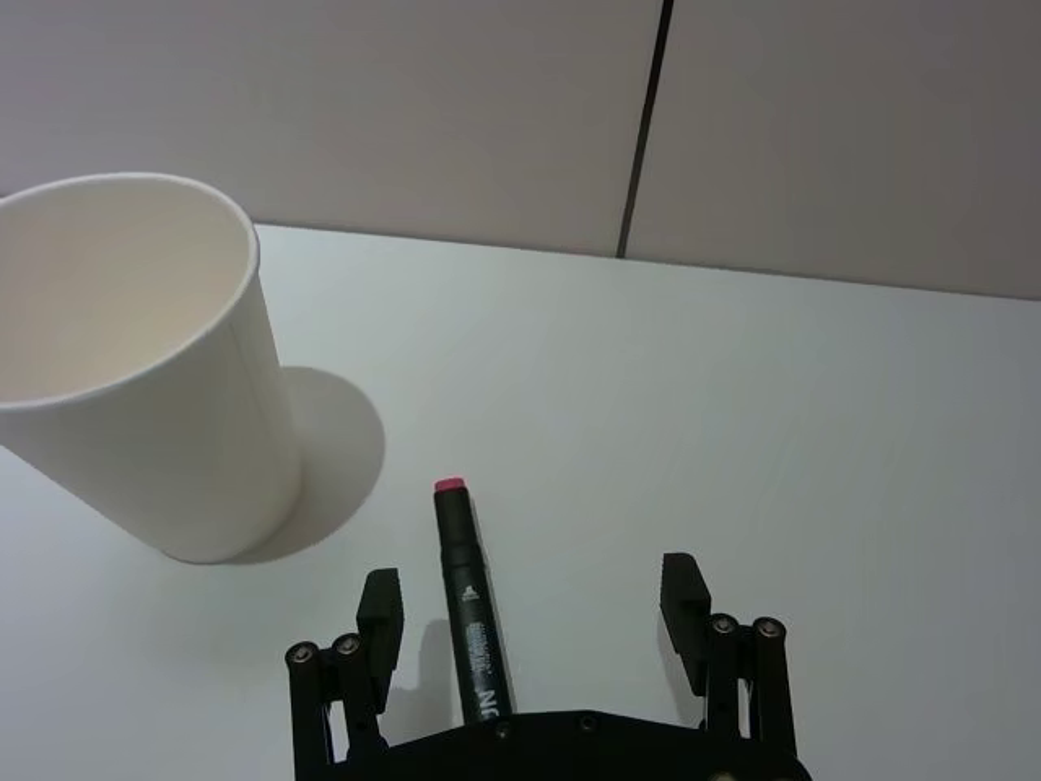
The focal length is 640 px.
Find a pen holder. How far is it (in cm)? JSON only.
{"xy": [139, 375], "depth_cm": 15.1}
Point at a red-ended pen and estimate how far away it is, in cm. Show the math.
Position in the image: (472, 609)
Opposite edges: (448, 603), (491, 597)
Size in pixels = √((491 - 448)² + (603 - 597)²) = 43 px
Real size ≈ 1.5 cm
Distance = focal length · real size / size in pixels = 640 · 1.5 / 43 = 22.3 cm
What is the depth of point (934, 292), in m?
0.350
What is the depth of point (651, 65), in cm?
26.9
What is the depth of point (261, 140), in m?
0.316
